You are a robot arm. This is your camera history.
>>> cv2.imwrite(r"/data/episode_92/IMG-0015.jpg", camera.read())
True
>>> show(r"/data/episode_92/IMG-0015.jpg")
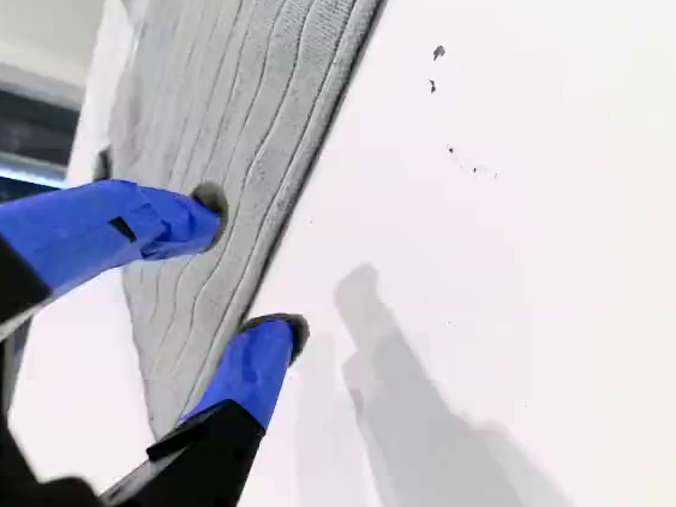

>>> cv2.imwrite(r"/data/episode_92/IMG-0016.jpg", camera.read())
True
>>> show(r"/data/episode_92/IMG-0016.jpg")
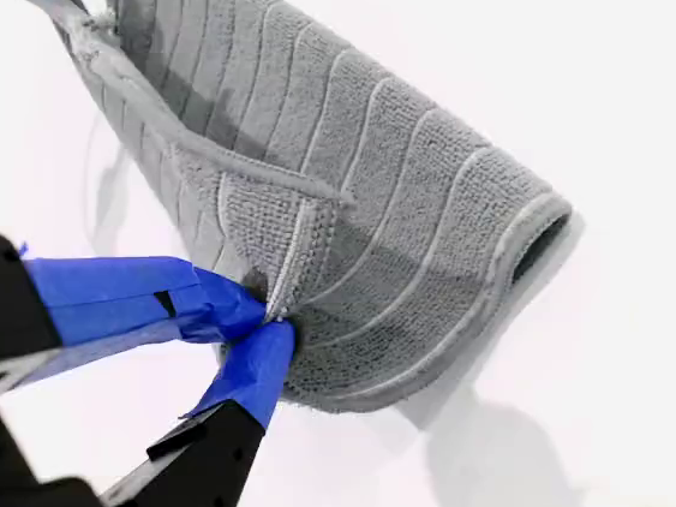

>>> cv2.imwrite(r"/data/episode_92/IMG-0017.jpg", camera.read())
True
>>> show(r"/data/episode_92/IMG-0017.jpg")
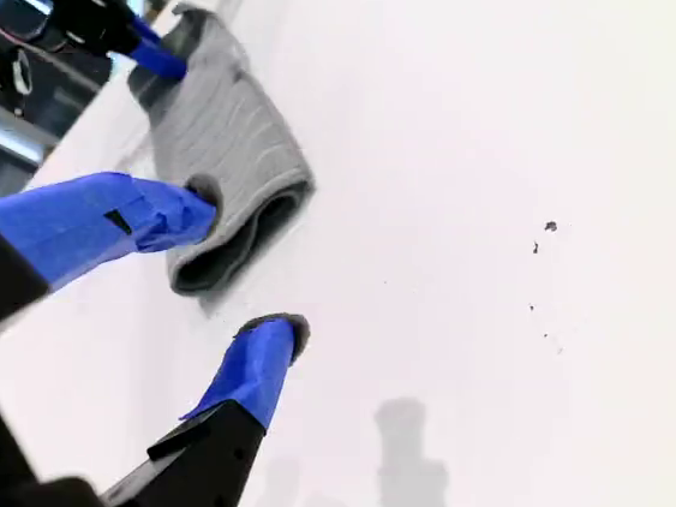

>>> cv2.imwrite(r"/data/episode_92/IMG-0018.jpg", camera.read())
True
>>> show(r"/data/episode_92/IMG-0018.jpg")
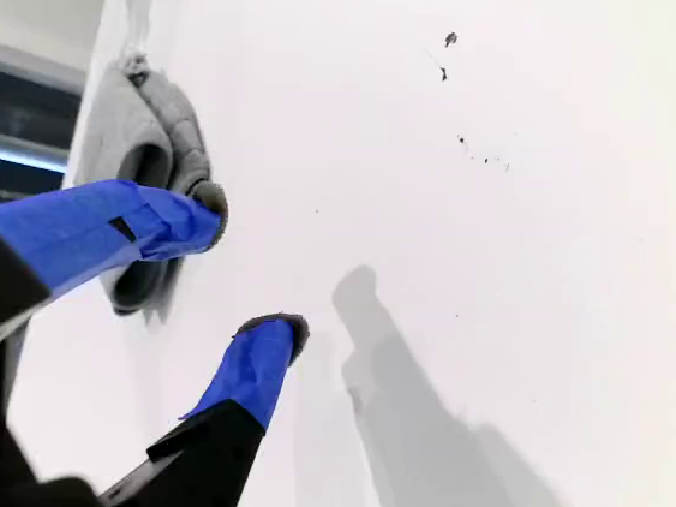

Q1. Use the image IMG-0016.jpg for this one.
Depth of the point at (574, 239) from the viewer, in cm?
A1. 18.0

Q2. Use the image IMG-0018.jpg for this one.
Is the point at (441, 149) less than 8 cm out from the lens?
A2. no

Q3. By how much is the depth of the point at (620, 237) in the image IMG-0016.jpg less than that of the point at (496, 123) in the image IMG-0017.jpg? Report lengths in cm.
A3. 4.8

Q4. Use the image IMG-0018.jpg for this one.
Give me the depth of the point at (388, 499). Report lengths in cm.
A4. 14.7

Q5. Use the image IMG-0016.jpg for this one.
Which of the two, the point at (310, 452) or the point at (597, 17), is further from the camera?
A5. point at (310, 452)

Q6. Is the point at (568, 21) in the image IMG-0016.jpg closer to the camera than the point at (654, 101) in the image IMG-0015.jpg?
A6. no

